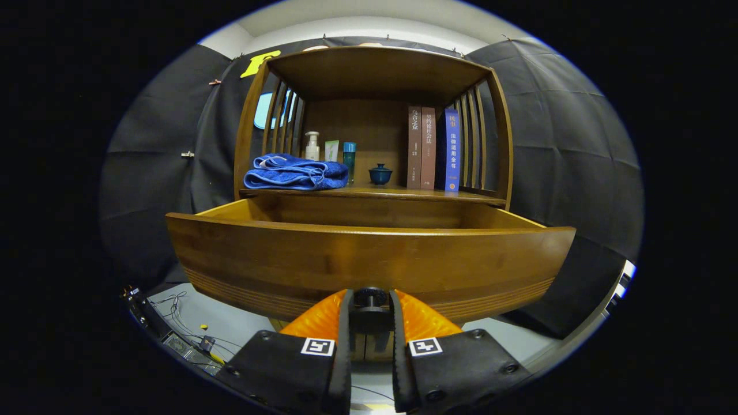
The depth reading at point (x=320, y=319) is nine centimetres.
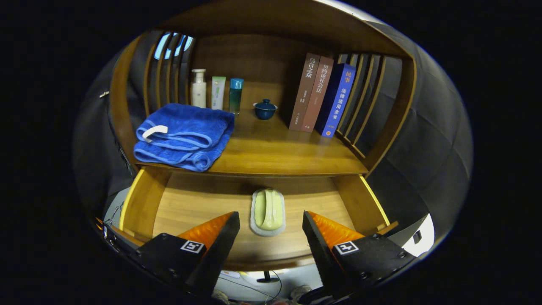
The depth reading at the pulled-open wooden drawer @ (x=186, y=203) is twenty-six centimetres.
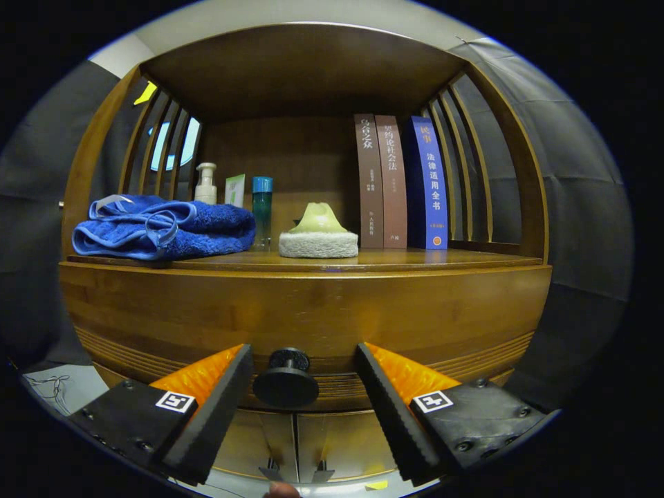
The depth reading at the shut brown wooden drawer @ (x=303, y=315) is thirteen centimetres.
